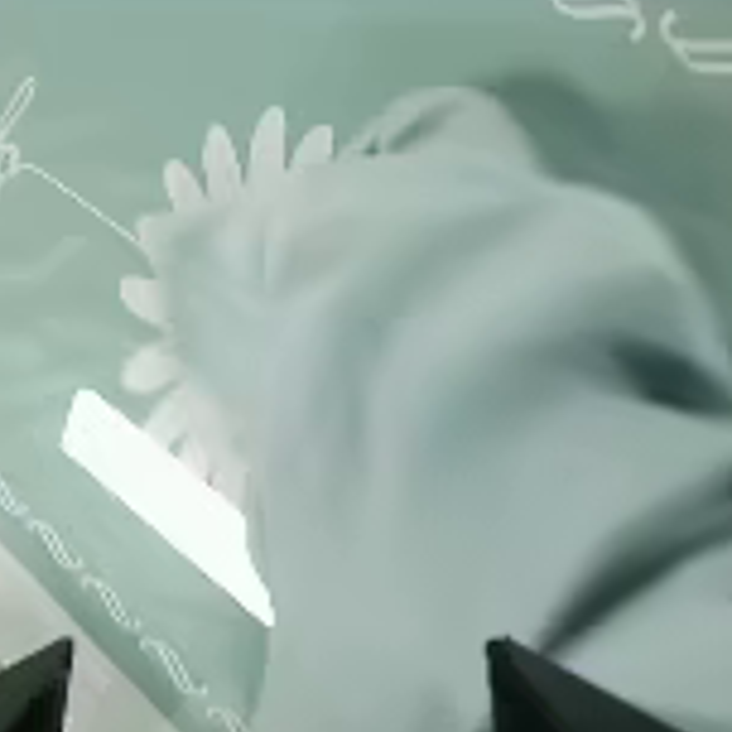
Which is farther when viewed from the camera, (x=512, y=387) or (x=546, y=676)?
(x=512, y=387)

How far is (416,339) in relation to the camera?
0.942 feet

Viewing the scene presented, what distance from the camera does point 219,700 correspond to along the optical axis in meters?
0.361

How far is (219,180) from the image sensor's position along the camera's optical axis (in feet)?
1.150

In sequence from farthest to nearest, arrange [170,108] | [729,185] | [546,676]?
[170,108] > [729,185] > [546,676]

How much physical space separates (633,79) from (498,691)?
0.151 meters

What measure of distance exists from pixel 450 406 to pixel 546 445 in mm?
26

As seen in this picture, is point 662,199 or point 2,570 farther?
point 2,570

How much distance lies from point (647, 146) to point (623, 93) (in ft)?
0.047

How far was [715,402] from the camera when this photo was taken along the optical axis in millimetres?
255

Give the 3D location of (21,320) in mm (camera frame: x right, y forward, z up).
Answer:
(-133, 419, 18)

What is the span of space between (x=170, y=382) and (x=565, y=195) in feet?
0.514

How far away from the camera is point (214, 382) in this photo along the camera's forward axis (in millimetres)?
356

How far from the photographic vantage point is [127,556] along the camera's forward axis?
388mm

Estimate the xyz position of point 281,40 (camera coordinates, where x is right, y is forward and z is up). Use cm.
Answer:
(-2.5, 33.4, 9.6)

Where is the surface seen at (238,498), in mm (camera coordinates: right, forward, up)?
(-41, 351, -42)

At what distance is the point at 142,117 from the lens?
372 mm

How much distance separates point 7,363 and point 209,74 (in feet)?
0.486

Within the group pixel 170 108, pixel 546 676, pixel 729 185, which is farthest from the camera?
pixel 170 108

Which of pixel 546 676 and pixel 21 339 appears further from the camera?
pixel 21 339

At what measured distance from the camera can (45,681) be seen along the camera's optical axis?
16.8 centimetres

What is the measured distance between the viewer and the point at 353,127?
0.318 meters

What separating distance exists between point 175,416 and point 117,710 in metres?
0.117
